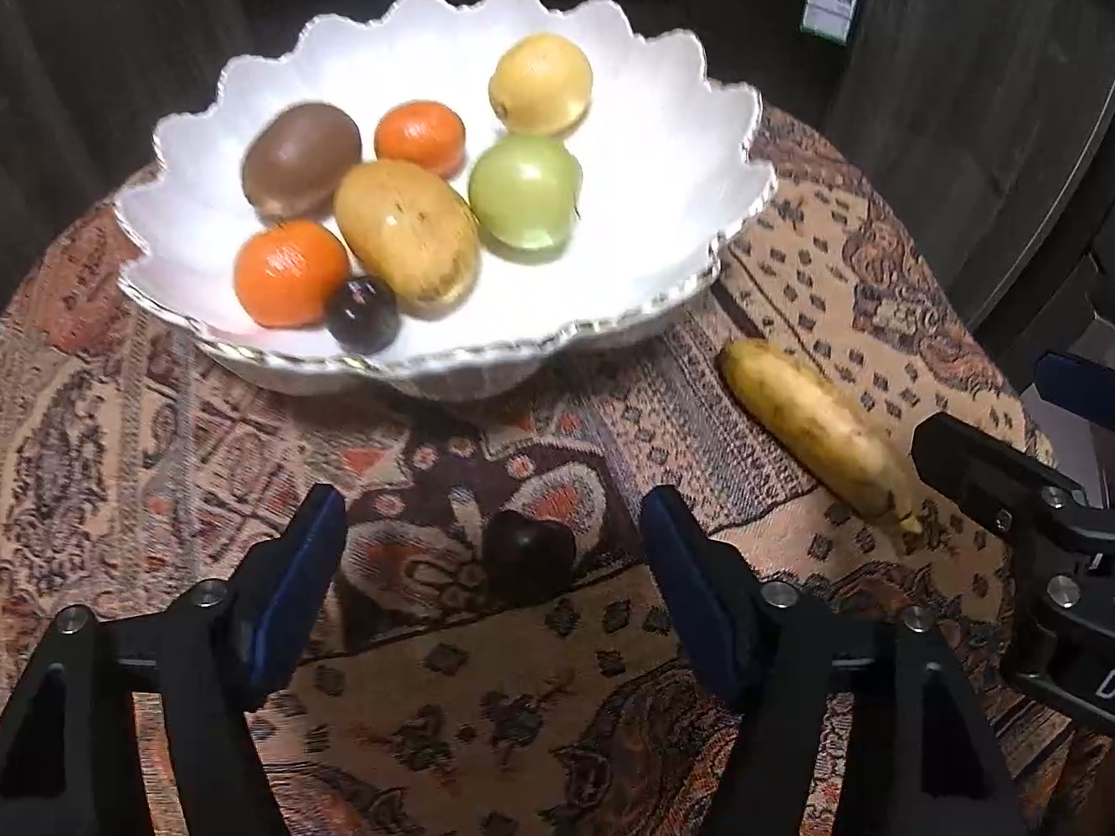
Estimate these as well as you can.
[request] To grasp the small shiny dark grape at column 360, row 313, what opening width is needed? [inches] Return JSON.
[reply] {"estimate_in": 1.1}
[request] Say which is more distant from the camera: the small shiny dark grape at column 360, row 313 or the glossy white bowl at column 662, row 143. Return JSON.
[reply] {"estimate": "glossy white bowl"}
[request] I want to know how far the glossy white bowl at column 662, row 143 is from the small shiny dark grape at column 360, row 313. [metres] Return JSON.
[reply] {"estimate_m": 0.166}
